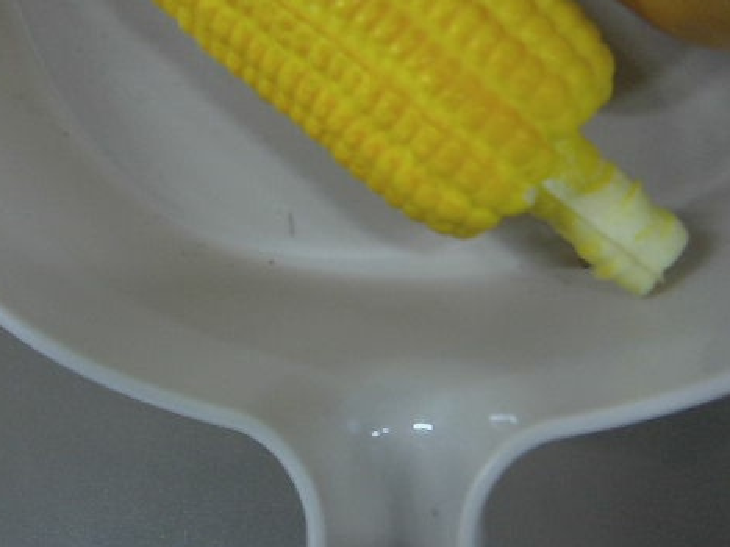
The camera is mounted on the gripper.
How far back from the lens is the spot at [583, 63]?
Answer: ~134 mm
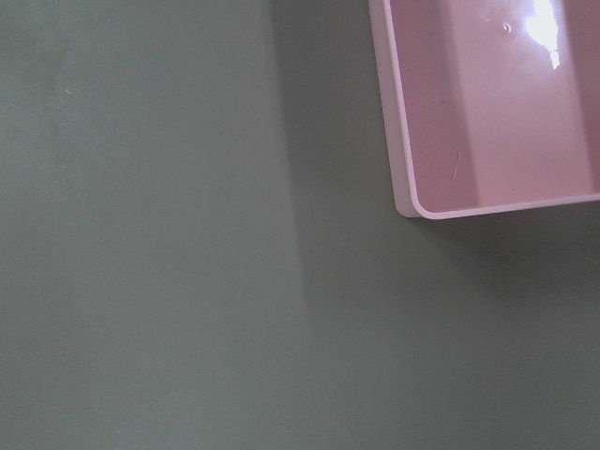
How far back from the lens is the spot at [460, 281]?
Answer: ~377 mm
